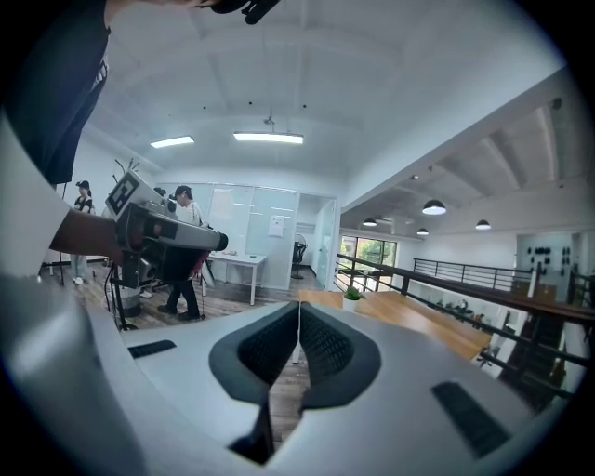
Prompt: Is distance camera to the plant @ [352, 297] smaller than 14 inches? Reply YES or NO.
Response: NO

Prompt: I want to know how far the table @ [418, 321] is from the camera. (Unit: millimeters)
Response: 641 millimeters

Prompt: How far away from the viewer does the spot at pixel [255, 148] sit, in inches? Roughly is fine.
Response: 126 inches

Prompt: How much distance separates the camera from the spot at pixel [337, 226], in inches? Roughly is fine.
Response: 131 inches

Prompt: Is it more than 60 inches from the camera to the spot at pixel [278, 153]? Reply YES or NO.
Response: YES

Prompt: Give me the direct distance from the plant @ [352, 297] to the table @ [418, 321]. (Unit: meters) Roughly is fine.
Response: 0.48 meters

